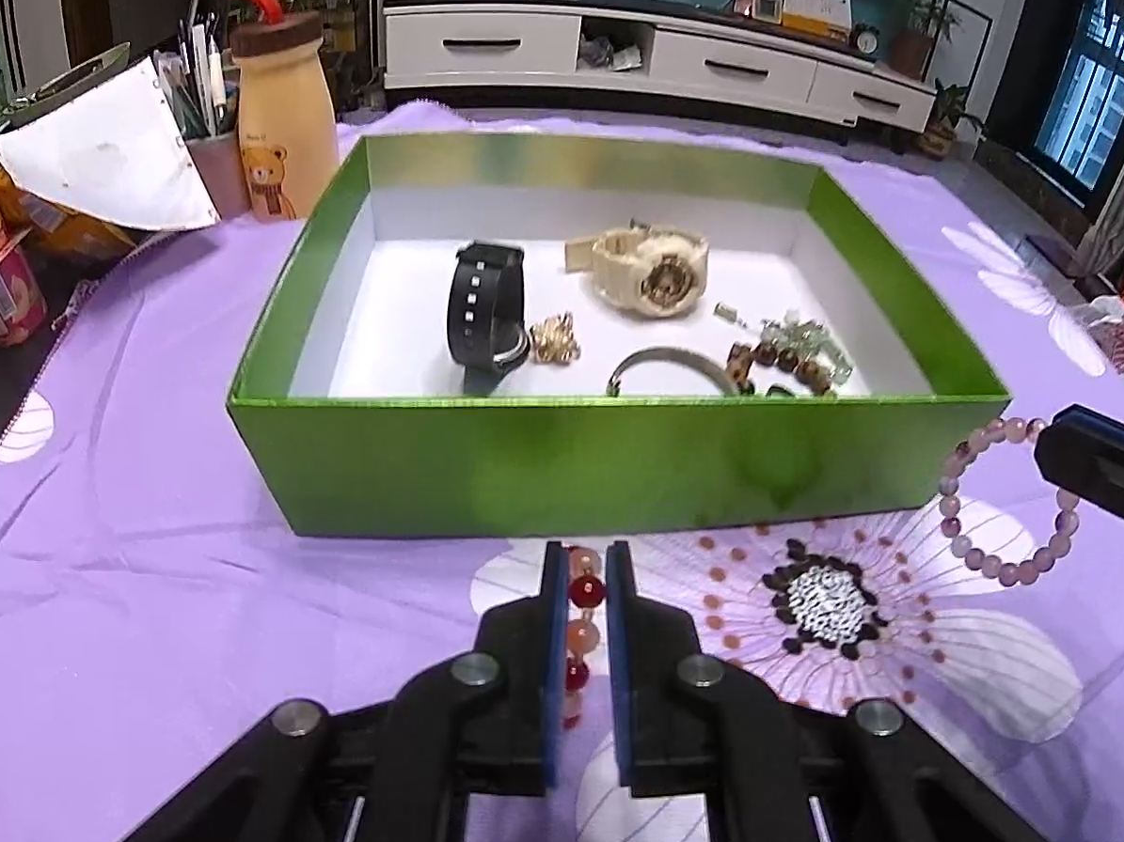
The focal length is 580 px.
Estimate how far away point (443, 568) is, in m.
0.198
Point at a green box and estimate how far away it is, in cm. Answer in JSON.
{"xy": [350, 465], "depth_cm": 16.8}
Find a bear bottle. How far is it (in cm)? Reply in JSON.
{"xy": [288, 126], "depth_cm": 30.4}
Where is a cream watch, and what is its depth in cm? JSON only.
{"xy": [654, 271], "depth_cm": 28.5}
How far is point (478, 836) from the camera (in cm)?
13.6
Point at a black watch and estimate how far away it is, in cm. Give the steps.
Location: (486, 334)
Endpoints: (488, 243), (488, 372)
Apparent size = 372 - 243 = 129 px
True size: about 5.2 cm
Depth = focal length * true size / apparent size = 580 * 5.2 / 129 = 23.4 cm
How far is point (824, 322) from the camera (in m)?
0.322
